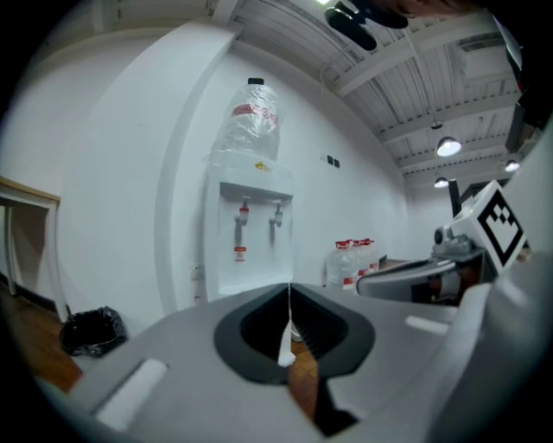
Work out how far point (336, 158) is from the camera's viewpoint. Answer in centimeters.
135.0
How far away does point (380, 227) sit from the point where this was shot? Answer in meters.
1.894
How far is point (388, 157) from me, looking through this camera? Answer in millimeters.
2881
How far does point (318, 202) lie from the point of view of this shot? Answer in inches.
43.5
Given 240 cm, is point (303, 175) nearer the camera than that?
yes
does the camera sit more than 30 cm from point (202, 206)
yes
